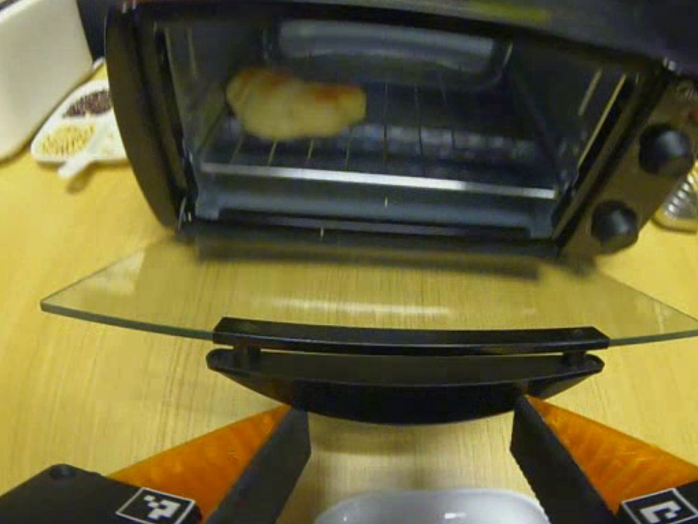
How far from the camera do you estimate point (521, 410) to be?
13.4 cm

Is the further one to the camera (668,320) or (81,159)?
(81,159)

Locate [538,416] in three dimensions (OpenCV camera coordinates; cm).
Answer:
(6.0, 6.0, 12.7)

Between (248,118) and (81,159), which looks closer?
(248,118)

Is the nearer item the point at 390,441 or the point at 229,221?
the point at 390,441

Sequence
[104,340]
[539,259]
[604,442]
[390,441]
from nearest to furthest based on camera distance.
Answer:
[604,442] < [390,441] < [104,340] < [539,259]

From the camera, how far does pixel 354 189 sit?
274 millimetres

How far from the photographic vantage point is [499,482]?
0.664ft

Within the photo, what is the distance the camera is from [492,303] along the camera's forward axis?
0.916 feet

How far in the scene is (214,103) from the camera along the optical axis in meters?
0.260

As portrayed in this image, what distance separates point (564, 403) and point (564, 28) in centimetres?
23.9

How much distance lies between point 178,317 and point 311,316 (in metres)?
0.087

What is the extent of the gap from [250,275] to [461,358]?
184 millimetres

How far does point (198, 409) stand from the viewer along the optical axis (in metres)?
0.229

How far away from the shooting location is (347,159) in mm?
277

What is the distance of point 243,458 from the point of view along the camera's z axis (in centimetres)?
11.5

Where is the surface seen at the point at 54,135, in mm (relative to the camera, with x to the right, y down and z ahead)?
(-307, -132, 354)

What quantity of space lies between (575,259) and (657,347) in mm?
101

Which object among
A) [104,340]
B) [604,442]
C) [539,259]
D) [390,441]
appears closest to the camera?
[604,442]

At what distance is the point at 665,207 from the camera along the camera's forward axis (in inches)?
12.22

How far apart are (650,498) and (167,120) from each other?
0.264 metres

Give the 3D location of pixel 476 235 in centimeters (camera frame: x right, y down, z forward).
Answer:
(8.4, -1.9, 27.8)

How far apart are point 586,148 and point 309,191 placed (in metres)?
0.175
